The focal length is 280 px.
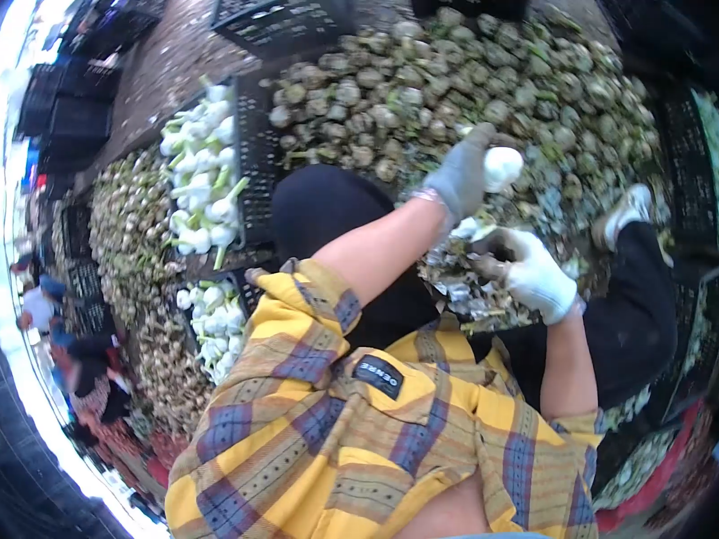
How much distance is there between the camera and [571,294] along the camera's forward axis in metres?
0.238

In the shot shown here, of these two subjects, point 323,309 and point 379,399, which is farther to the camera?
point 323,309

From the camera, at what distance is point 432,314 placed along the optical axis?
385mm

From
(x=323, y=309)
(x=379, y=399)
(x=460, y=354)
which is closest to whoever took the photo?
(x=379, y=399)

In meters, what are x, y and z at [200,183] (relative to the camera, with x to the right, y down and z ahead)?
(-0.352, -0.192, 0.521)

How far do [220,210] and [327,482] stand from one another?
545mm

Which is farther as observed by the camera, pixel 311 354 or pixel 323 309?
pixel 323 309

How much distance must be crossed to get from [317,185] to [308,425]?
24.7cm

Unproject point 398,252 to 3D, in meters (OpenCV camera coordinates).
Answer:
(0.041, -0.018, 0.285)

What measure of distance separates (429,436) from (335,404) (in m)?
0.084

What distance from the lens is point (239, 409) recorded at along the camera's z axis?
147 mm

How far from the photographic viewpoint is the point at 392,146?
613 millimetres

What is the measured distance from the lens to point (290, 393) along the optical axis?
0.589 feet

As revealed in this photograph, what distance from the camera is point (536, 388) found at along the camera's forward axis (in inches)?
12.07

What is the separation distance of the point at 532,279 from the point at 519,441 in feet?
0.540

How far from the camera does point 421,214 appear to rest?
27.7 cm

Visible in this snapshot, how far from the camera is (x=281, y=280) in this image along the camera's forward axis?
0.836 feet

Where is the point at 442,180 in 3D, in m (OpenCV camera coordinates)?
(0.089, -0.094, 0.275)

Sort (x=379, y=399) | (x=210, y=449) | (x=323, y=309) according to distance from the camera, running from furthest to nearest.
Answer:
(x=323, y=309)
(x=379, y=399)
(x=210, y=449)

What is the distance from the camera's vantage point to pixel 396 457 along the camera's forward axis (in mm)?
171

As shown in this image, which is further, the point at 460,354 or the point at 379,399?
the point at 460,354

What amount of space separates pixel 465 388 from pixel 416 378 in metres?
0.062

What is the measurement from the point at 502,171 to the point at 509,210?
0.367m
